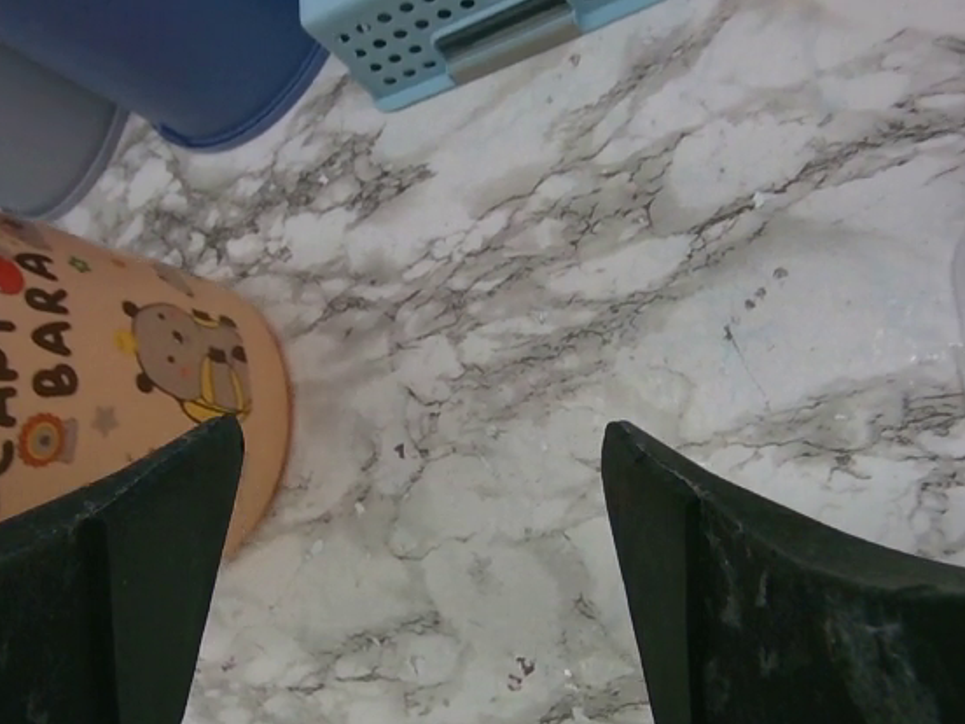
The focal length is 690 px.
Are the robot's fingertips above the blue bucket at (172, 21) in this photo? no
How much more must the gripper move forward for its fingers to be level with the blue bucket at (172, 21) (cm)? 33.9 cm
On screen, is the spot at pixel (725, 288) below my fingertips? no
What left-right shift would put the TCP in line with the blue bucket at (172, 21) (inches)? 6.2 in left
